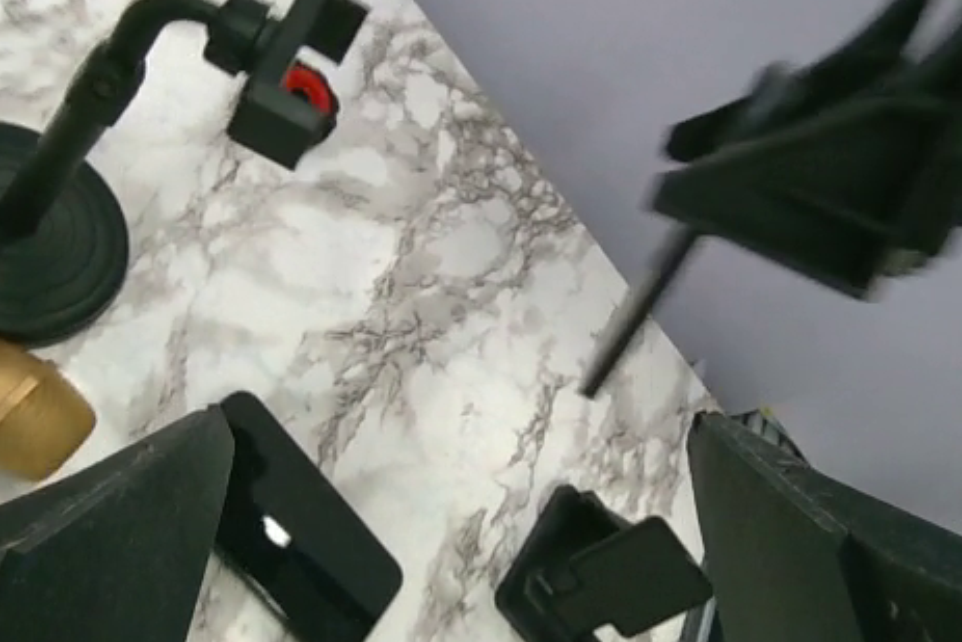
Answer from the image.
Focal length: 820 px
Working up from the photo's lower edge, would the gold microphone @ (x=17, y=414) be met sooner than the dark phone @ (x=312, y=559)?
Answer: no
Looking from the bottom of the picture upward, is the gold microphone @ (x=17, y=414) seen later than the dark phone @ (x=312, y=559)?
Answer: yes
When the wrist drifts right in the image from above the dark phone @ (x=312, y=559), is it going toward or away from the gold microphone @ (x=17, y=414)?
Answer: away from
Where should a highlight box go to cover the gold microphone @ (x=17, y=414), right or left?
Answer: left
